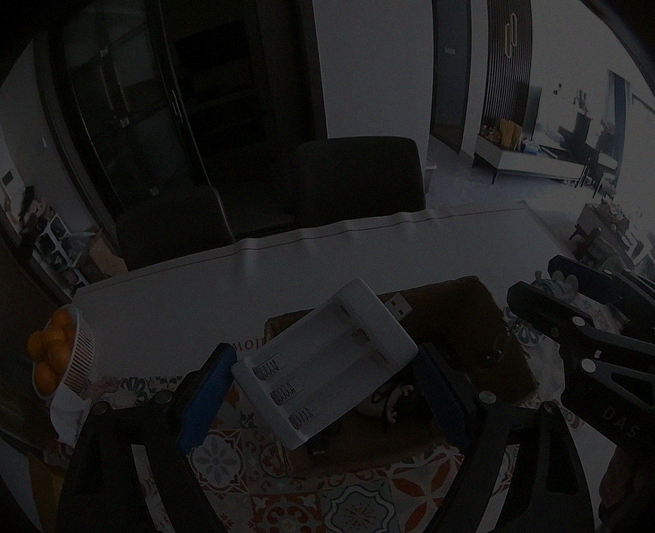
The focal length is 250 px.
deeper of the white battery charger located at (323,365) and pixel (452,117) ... Pixel (452,117)
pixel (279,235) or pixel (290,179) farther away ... Pixel (290,179)
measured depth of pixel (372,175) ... 656 mm
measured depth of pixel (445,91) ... 2367 mm
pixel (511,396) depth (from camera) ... 188 mm
